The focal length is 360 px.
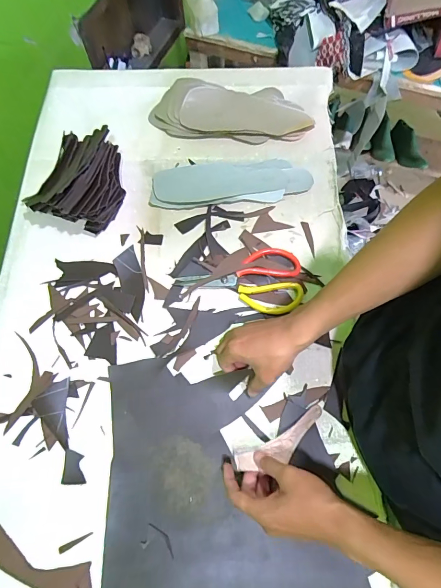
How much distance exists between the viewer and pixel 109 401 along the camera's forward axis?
0.54 metres

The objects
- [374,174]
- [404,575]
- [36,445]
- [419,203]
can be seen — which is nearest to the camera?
[404,575]

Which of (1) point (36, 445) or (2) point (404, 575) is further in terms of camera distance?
(1) point (36, 445)

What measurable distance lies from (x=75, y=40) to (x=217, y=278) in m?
0.99

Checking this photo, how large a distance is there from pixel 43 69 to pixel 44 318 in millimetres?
764

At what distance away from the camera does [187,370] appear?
0.55 m

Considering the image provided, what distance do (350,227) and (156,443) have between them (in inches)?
39.83

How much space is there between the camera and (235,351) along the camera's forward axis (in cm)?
48.4

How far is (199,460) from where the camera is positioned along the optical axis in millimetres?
502

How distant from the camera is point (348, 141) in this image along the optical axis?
4.121ft

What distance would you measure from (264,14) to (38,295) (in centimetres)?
96.8

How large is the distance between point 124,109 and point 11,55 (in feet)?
1.24

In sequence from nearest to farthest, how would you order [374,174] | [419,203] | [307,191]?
[419,203], [307,191], [374,174]

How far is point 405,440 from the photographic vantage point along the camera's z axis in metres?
0.37

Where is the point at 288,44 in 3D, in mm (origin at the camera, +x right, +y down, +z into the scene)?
(178, -652, 941)

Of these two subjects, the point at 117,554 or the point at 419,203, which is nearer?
the point at 419,203

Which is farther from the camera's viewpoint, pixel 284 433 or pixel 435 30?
pixel 435 30

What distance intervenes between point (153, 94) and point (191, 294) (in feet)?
1.51

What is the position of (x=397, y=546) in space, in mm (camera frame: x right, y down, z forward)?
(161, 230, 327)

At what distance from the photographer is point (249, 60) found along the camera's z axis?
3.311 ft

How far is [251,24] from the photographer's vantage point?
1.00 m

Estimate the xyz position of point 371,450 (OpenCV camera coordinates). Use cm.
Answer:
(17.8, 18.4, 42.3)

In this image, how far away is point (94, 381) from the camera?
54.9 cm
